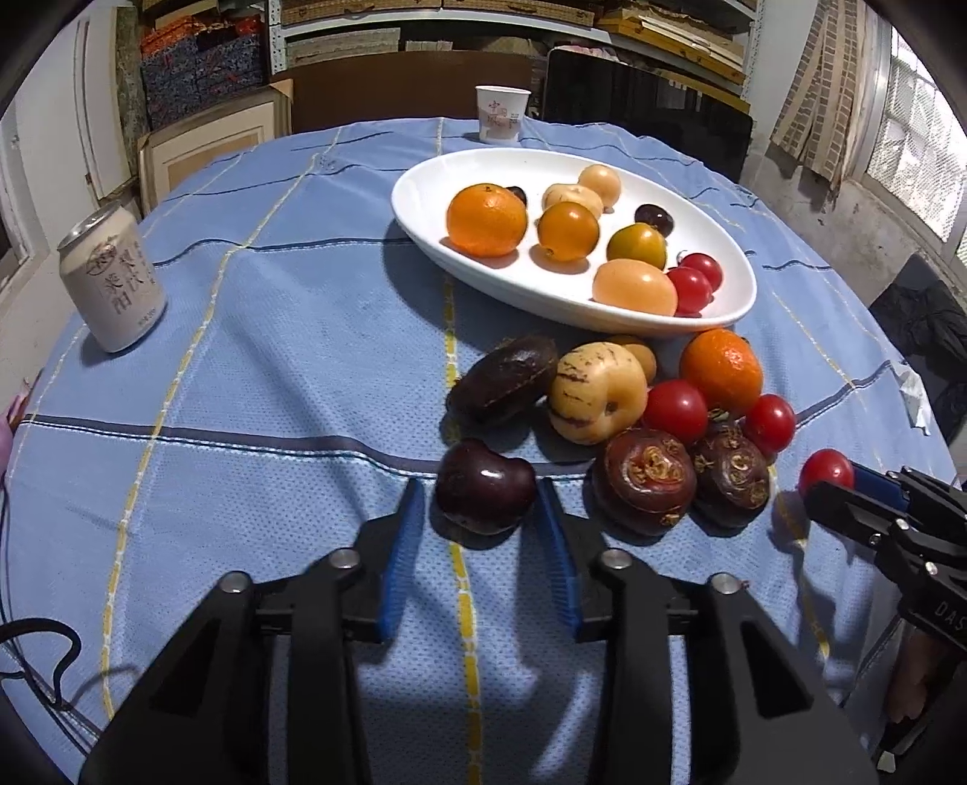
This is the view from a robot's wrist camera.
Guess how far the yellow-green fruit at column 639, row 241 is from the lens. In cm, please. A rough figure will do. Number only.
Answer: 18
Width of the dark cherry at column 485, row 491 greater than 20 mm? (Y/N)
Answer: Y
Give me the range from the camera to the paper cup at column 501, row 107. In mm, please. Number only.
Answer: 368
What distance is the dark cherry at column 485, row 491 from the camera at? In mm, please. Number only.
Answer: 109
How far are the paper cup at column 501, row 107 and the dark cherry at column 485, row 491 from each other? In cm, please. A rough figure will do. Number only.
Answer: 48
